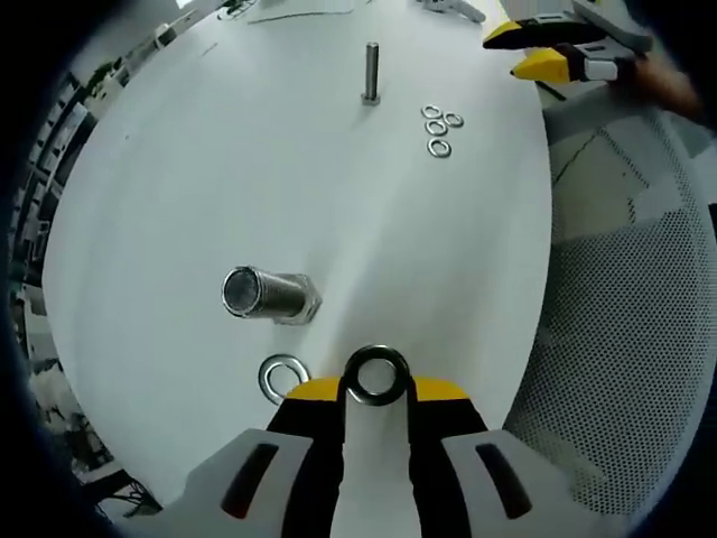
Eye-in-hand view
Measured from the camera, the farther of the surface at 360,452 and the surface at 527,196 is the surface at 527,196.
Between the surface at 297,434 and the surface at 494,177, the one that comes first in depth is the surface at 297,434.
The surface at 366,228 sits 150 mm from the camera.
From the lens, the surface at 456,307 is about 143 mm away.
The surface at 320,395 sits 85 mm from the camera.
Straight-line distance, the surface at 320,395 to the surface at 297,434: 25 mm.
